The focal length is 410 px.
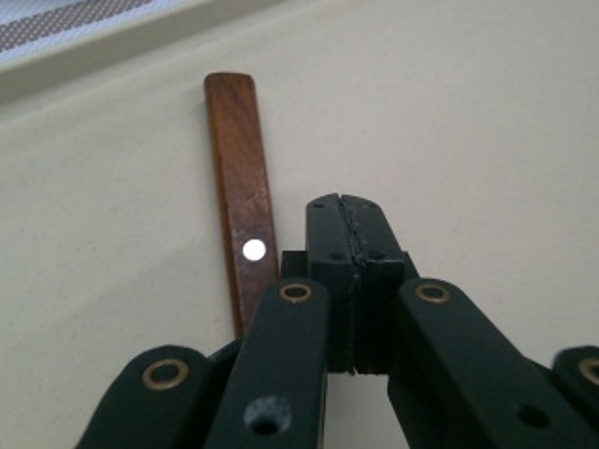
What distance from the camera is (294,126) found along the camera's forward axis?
0.141 m

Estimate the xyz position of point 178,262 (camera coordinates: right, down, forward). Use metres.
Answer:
(-0.034, 0.011, 0.113)

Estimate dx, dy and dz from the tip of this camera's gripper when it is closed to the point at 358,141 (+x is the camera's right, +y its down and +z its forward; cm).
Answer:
(1.1, -3.6, 3.2)

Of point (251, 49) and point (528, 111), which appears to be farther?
point (528, 111)

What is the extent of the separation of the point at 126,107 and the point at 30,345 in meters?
0.075

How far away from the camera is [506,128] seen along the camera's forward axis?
0.164 m

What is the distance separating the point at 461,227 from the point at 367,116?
0.052m

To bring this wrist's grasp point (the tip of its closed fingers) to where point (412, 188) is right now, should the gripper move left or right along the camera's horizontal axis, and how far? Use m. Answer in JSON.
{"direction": "right", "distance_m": 0.030}

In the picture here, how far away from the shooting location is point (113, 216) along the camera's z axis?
0.114 m

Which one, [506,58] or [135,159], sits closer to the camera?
[135,159]

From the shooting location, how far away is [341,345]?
0.264 feet

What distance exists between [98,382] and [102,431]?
5.7 cm

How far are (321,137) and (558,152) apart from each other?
0.330 feet

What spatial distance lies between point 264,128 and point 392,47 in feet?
0.237

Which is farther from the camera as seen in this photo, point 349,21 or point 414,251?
point 349,21

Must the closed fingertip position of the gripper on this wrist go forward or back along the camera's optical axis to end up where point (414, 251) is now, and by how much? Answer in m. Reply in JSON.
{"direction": "forward", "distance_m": 0.019}

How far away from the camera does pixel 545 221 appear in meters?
0.148

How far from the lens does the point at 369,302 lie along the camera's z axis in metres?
0.079

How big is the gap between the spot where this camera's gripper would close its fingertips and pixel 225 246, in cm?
3.1

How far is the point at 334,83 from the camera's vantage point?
0.153 meters

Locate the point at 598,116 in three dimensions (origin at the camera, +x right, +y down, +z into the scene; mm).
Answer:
(133, -48, 180)

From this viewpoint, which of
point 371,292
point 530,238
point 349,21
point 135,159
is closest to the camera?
point 371,292

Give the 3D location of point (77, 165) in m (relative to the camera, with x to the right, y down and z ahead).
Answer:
(-0.065, -0.017, 0.117)

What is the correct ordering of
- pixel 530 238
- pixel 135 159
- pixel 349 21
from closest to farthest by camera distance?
pixel 135 159 < pixel 530 238 < pixel 349 21

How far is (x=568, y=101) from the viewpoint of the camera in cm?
17.9

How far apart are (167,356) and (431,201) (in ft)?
0.352

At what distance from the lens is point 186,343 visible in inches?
4.13
